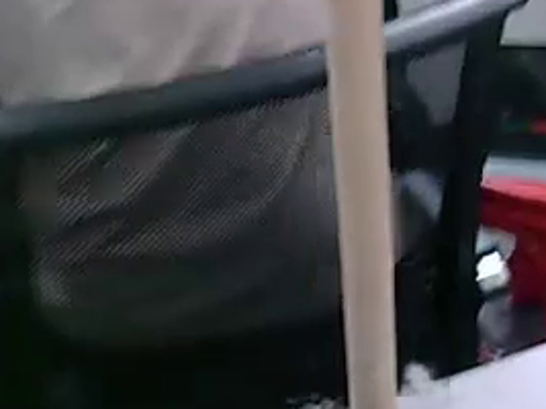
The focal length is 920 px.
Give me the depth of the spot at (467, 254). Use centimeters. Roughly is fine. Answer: 81 cm
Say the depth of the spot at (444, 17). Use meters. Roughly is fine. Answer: 0.64 m
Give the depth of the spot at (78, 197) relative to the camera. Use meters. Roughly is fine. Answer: 0.72 m
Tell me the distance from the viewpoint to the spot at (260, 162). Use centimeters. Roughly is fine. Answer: 74 cm
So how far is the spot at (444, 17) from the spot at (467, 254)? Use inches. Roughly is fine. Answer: 10 in
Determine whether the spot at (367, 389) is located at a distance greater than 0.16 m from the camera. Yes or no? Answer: no
